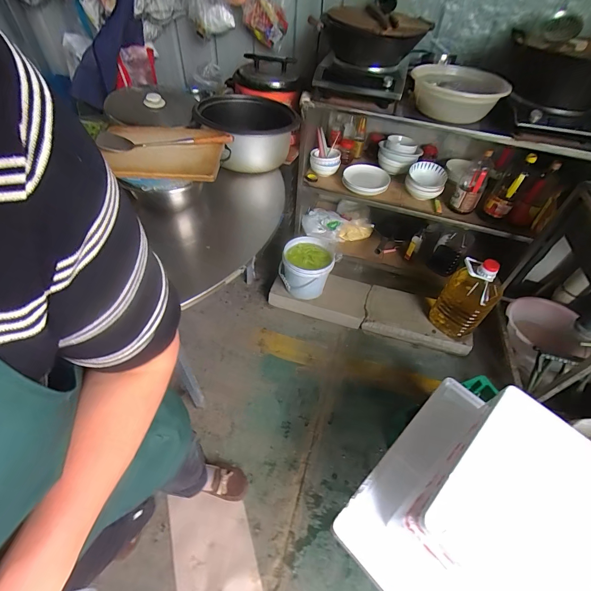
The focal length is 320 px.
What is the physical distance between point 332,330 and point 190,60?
126.6cm

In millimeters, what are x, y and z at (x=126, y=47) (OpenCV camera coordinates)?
(-598, -879, 1145)

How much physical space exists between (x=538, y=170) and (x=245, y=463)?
143.3 cm

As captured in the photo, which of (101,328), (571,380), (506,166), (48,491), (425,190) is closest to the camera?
(101,328)

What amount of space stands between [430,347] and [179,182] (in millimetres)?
1220

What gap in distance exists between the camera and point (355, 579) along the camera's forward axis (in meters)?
0.989

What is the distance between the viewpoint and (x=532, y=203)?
1.142 meters

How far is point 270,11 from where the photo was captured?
3.021 ft

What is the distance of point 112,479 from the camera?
30.7 centimetres

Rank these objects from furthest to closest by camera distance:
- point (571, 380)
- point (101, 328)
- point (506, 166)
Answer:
point (506, 166) > point (571, 380) > point (101, 328)

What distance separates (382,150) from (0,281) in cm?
146.7

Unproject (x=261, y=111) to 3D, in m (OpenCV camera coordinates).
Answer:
(-0.123, -0.668, 1.174)

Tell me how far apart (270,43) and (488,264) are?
3.422ft

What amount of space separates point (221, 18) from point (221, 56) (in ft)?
0.497

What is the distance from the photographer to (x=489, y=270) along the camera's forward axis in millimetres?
1133

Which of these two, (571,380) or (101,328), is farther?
(571,380)

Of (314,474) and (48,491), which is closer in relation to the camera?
(48,491)

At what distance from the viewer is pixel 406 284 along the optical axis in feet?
5.609

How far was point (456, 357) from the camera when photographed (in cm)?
142.3

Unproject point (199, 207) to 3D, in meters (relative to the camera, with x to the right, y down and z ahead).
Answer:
(-0.308, -0.281, 1.031)

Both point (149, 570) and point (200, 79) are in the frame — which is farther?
point (200, 79)

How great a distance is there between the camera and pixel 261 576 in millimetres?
1004

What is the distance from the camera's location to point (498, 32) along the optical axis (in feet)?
2.668
